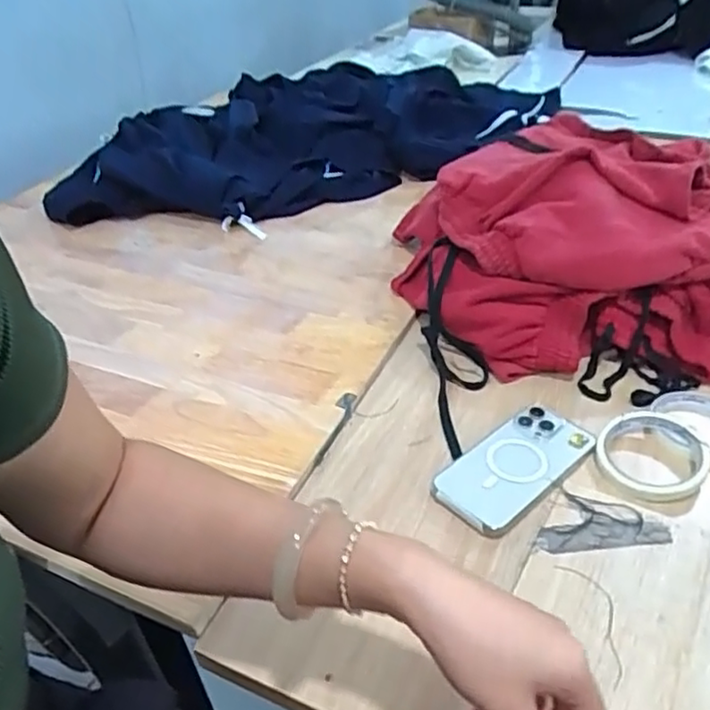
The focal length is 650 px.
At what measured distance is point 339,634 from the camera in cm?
48.8

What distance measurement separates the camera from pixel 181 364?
74.1 centimetres

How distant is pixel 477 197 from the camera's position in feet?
2.52

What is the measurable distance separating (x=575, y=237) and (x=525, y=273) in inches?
2.47

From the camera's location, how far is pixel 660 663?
0.42 meters

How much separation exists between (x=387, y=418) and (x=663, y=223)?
14.37 inches

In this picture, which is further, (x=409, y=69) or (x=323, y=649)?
(x=409, y=69)

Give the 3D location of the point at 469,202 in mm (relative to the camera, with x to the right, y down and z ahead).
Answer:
(138, -183, 778)

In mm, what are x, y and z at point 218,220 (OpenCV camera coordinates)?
(-210, -207, 998)

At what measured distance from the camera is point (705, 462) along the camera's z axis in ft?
1.89

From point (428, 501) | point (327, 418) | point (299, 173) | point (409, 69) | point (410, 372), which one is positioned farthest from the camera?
point (409, 69)

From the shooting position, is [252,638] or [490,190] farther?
[490,190]

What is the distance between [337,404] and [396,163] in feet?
1.94

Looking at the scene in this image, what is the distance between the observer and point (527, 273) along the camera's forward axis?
706mm

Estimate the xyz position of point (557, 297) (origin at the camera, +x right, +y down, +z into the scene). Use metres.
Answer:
(0.218, -0.062, 0.699)

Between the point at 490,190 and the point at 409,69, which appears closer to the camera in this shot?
the point at 490,190

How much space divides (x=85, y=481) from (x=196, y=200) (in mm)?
723

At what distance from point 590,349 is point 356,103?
682 mm

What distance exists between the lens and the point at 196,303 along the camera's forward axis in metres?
0.85

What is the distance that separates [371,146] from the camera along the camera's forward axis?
1111 mm

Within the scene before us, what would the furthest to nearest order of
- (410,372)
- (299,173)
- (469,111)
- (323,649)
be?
1. (469,111)
2. (299,173)
3. (410,372)
4. (323,649)

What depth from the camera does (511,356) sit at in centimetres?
70.6

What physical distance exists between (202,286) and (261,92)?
1.907 ft
